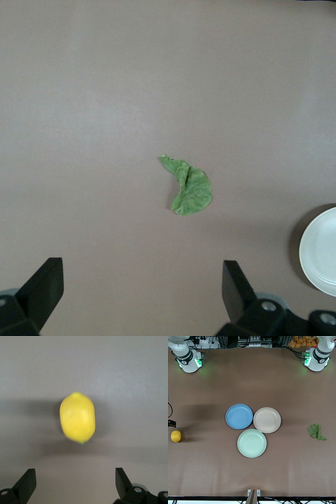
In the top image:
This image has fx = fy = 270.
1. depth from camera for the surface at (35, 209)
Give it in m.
0.632 metres
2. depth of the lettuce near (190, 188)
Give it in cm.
59.9 centimetres
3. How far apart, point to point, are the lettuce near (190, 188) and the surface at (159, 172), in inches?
3.0 inches
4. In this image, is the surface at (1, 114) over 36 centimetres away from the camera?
Yes
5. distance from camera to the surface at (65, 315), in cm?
64.4 centimetres
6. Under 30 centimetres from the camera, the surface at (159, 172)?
No
